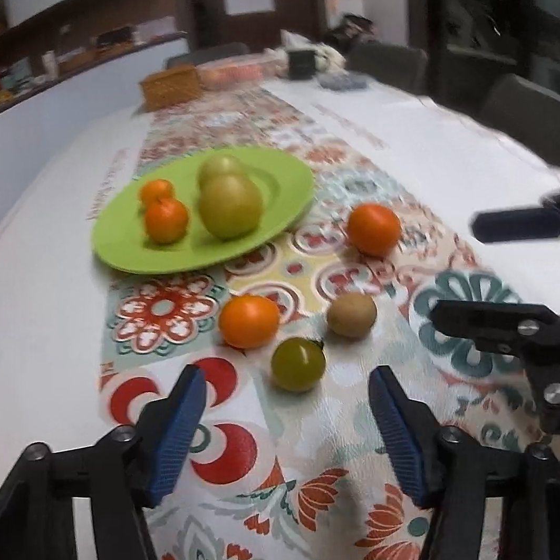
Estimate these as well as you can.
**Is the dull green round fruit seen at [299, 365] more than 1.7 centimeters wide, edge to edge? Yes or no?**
yes

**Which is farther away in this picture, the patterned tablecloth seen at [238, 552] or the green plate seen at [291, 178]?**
The green plate is further away.

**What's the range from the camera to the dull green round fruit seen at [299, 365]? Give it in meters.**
Its depth is about 0.154 meters.

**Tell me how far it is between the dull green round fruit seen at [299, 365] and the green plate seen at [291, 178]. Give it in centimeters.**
~20.2 centimeters

